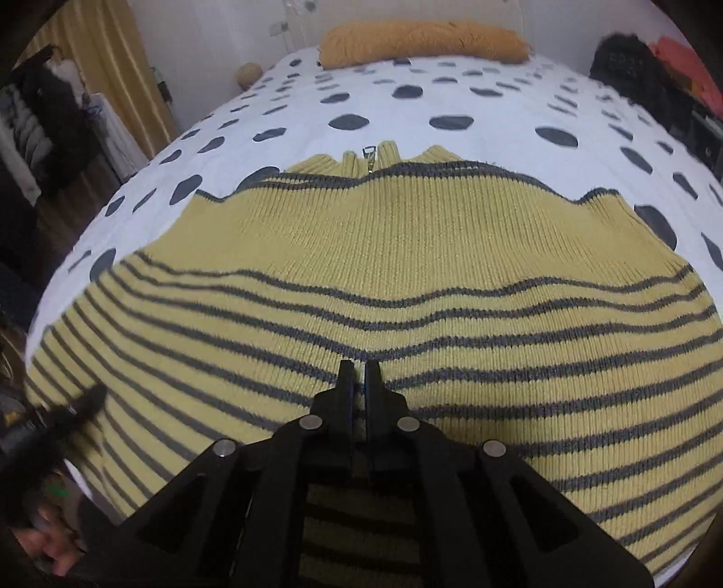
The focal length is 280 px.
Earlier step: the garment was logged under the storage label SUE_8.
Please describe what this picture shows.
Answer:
A black gripper is positioned above a yellow and dark-striped knitted garment that is spread out on a bed in a room.
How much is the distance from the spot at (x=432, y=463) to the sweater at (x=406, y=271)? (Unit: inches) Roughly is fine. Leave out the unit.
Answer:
5
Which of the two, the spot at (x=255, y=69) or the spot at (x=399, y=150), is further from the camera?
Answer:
spot at (x=255, y=69)
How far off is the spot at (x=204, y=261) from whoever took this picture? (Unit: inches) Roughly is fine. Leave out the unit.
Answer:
8
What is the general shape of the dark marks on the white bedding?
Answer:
The dark marks are rounded spots that appear roughly oval.
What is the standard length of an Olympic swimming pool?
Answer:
A standard Olympic swimming pool is 50 metres long.
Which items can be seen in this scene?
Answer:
The scene contains a garment, a bed with patterned bedding, an orange cushion-like roll, a curtain, hanging clothes and a black gripper.
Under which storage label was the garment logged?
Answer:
Storage label SUE_8.
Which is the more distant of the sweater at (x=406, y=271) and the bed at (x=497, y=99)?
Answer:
bed
